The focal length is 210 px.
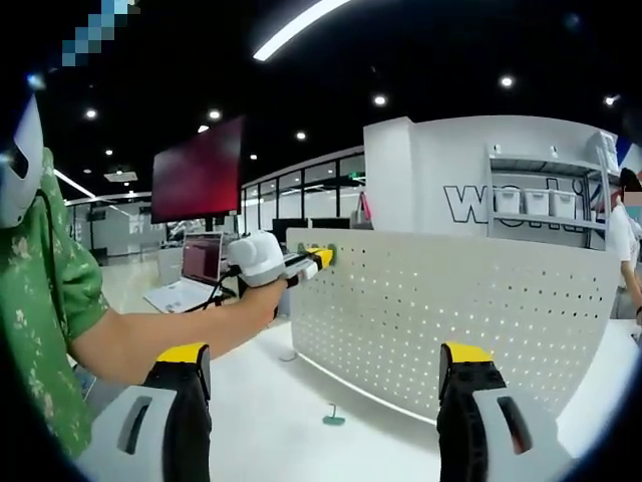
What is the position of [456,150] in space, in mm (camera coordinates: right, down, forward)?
(1672, -1240, 2084)

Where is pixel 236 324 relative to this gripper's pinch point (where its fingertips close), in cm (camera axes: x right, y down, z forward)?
(-13.5, 5.2, 13.8)

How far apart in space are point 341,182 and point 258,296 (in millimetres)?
4037

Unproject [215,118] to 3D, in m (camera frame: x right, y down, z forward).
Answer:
(-1.838, -2.179, 2.734)

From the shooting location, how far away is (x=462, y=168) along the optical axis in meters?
2.08

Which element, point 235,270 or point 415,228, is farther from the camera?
point 415,228

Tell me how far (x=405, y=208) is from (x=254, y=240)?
246.5 centimetres

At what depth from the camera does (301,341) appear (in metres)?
0.56

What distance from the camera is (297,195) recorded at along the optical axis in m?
4.84

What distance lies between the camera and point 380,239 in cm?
35.0

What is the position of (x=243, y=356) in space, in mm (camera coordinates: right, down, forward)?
(-243, 325, 543)

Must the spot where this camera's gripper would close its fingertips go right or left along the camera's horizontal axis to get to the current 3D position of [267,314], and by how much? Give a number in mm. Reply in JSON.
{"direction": "left", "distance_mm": 97}

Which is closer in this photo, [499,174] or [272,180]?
[499,174]

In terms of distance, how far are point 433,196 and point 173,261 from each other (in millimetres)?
4407

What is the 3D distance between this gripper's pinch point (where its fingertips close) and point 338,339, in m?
0.35

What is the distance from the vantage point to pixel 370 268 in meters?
0.37

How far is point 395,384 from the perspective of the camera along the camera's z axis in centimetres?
34.4

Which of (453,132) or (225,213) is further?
(453,132)

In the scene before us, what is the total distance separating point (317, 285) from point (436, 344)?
0.29 metres

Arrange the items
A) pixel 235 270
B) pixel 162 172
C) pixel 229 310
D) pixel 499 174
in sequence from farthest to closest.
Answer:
pixel 499 174, pixel 162 172, pixel 235 270, pixel 229 310

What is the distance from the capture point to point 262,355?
558mm

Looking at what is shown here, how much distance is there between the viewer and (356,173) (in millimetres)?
3780

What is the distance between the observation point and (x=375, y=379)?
379 millimetres

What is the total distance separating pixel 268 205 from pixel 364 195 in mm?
3264

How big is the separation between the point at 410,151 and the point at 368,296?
99.66 inches

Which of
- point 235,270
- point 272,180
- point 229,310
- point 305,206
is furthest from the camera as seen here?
point 272,180

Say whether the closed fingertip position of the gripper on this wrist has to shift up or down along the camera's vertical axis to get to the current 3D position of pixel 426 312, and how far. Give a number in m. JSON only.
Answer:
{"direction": "down", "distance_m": 0.047}
